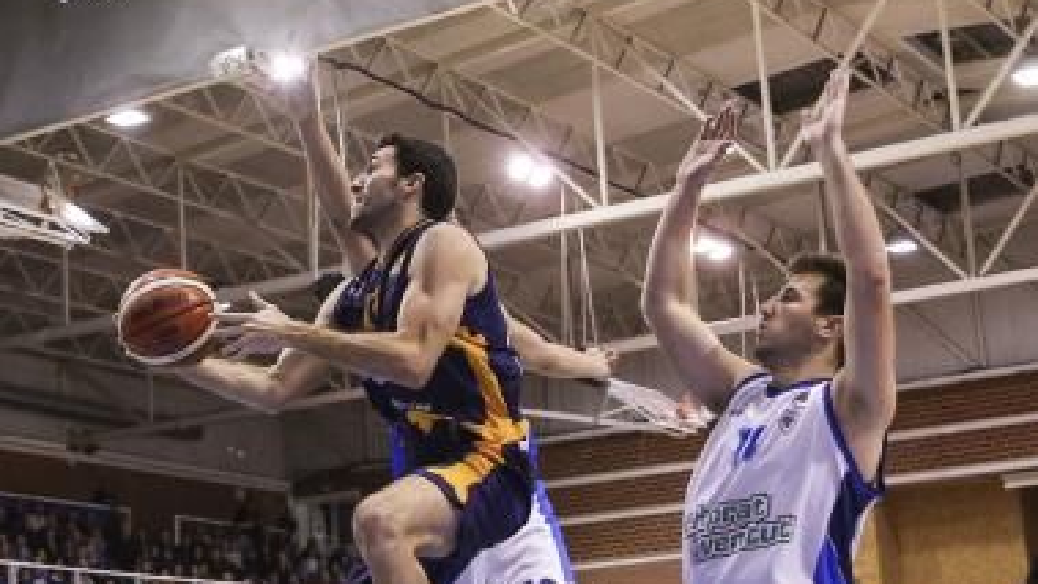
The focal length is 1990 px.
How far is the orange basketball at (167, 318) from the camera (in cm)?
518.4
